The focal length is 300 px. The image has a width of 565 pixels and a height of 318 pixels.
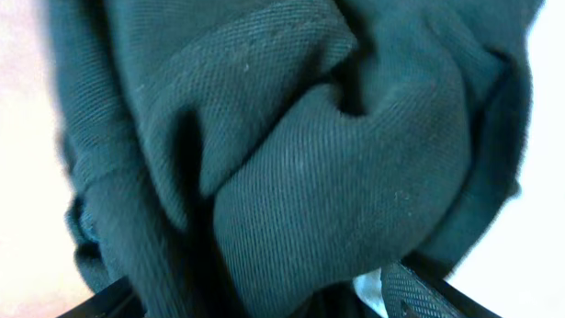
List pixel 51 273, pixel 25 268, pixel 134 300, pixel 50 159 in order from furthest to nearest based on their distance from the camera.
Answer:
pixel 51 273 > pixel 25 268 > pixel 50 159 > pixel 134 300

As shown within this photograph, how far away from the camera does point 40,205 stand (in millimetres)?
312

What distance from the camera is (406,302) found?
78 millimetres

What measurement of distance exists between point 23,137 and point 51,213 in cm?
10.7

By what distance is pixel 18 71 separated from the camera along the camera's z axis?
23.0 centimetres

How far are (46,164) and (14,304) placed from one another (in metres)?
0.21

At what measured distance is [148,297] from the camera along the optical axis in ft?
0.21

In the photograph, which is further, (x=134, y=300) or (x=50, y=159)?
(x=50, y=159)

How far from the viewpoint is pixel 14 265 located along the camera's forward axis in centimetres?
33.1

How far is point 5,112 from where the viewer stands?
0.24m

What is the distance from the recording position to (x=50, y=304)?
1.344 feet

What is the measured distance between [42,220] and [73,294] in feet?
0.58

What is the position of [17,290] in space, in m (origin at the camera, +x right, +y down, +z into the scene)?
(-0.319, 0.159, 0.356)

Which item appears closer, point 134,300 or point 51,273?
point 134,300

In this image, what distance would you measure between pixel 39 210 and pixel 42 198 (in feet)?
0.06

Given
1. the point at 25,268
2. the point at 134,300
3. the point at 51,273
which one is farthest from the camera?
the point at 51,273

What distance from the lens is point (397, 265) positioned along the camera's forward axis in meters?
0.08

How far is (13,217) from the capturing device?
29.7cm

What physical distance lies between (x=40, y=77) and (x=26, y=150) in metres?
0.07

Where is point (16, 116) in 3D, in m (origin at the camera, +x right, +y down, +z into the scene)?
(-0.223, -0.036, 0.247)

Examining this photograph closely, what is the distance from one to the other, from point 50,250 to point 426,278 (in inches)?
16.92

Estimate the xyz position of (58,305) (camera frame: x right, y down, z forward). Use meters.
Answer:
(-0.321, 0.210, 0.423)

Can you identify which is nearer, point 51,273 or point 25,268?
point 25,268
